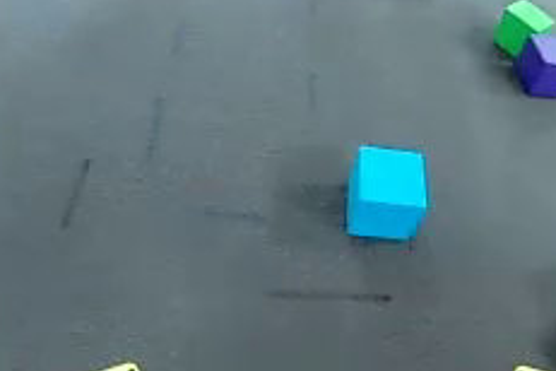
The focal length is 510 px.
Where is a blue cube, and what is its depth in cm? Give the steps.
Position in the image: (388, 184)
Endpoints: (384, 236), (392, 150)
Size in the image = sqrt((392 - 384)**2 + (236 - 150)**2) = 86 px
True size ~ 4.0 cm
Distance from the camera = focal length * true size / size in the image = 510 * 4.0 / 86 = 23.7 cm
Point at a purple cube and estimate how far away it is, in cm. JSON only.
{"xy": [545, 68], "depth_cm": 29.8}
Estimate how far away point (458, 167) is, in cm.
27.2
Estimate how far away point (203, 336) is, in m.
0.200
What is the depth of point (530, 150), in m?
0.289
